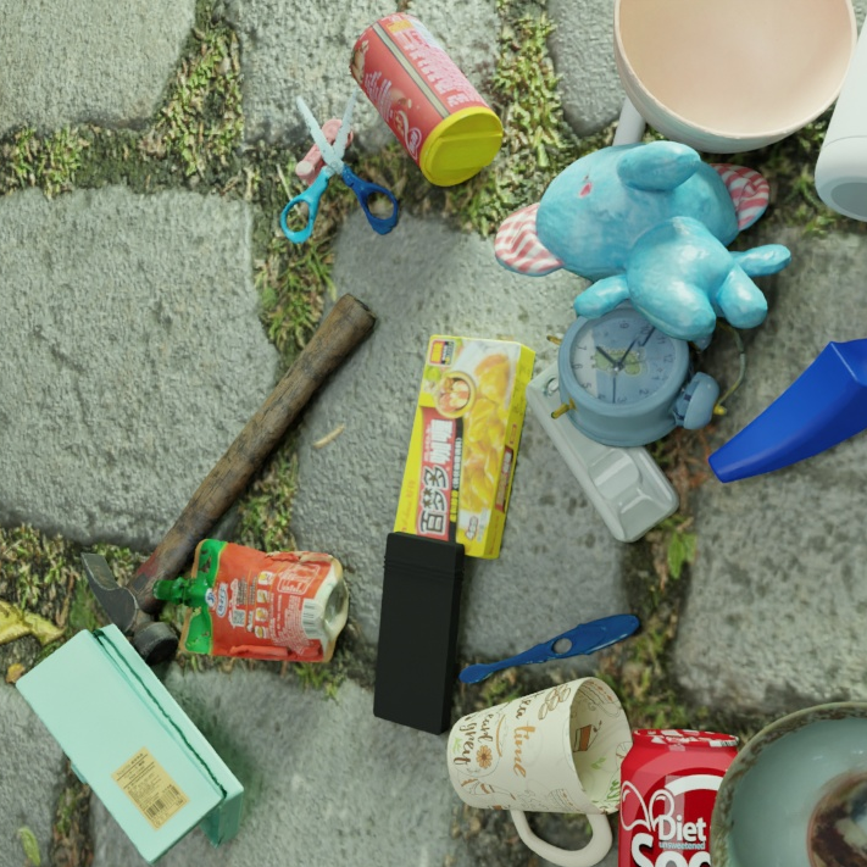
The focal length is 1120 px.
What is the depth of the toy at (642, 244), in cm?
67.5
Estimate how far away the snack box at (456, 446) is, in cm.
79.0
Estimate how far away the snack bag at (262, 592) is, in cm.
83.2
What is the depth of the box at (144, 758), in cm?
83.3
